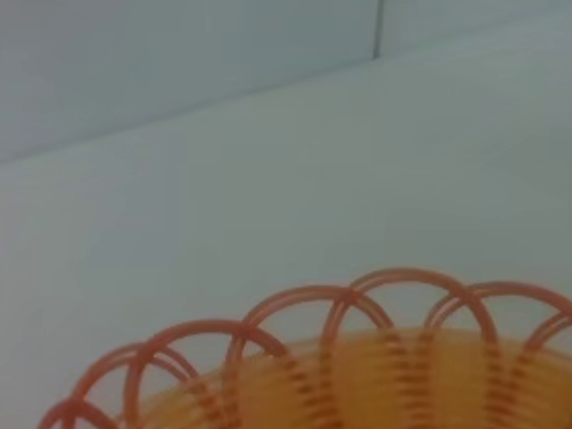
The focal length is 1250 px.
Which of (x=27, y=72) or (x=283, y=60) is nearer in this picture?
(x=27, y=72)

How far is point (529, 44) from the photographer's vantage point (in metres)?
0.72

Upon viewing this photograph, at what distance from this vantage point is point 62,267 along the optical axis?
1.473ft

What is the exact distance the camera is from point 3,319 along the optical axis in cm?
41.5

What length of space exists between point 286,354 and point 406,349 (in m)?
0.04

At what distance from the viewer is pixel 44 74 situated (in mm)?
515

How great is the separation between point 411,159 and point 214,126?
92 millimetres

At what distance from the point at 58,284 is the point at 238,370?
0.13 m

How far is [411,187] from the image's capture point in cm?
52.9

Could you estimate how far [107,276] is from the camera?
1.460 ft

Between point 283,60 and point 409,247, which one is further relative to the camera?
point 283,60

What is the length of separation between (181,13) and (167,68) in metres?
0.03

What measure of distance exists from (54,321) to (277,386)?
0.367 ft

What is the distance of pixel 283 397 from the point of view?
33.4cm

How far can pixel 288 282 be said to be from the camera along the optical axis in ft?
1.48

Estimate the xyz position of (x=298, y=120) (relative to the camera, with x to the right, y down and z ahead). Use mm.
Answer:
(6, -45, 591)

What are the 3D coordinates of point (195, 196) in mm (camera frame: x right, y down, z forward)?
(-37, -8, 508)

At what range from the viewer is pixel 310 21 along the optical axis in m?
0.62

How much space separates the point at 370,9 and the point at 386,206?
0.17m

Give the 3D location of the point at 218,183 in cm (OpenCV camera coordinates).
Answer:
(-2.8, -1.3, 52.2)
